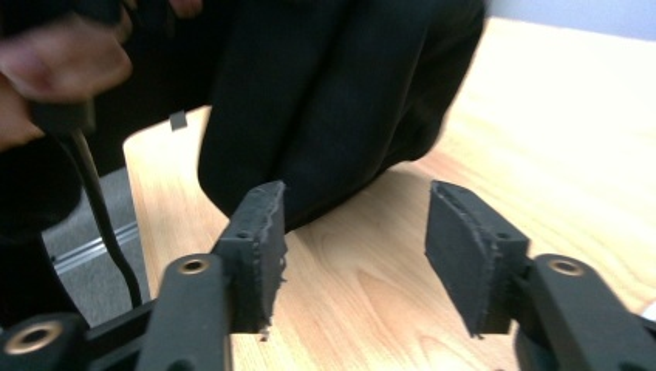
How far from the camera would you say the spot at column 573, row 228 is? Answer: ~22.6 cm.
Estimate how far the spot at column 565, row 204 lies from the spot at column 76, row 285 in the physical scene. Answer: ~141.1 cm.
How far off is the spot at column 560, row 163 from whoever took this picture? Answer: ~27.6 cm.
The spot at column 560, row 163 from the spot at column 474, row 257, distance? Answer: ~26.0 cm.
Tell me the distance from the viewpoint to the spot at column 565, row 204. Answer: ~24.2 cm.
